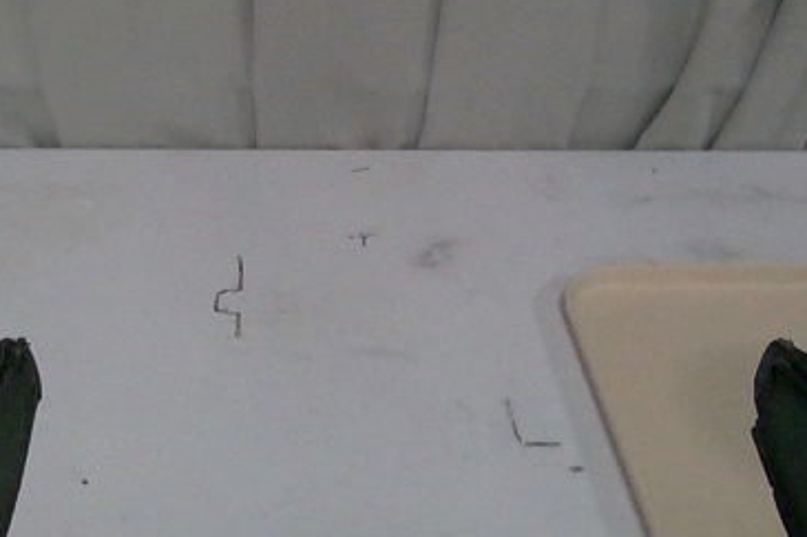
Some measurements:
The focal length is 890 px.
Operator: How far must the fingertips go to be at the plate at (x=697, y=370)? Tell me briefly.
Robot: The plate at (x=697, y=370) sits 414 mm from the gripper's fingertips.
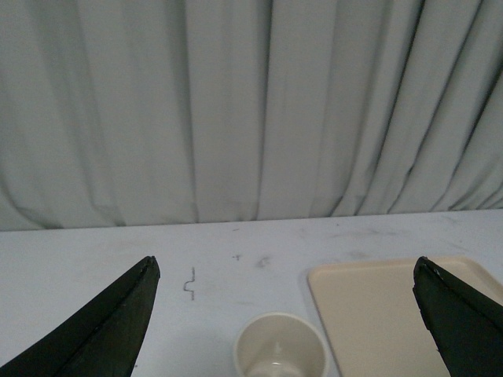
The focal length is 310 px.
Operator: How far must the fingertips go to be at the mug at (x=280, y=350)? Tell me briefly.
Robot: The mug at (x=280, y=350) sits 318 mm from the gripper's fingertips.
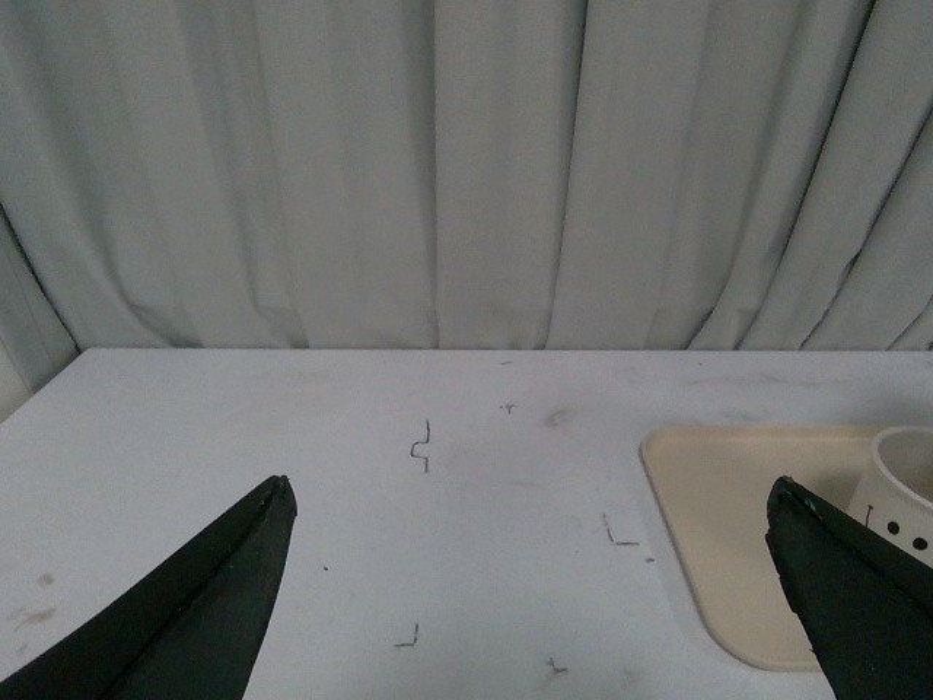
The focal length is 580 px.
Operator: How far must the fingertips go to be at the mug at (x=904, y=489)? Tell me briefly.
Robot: The mug at (x=904, y=489) sits 359 mm from the gripper's fingertips.
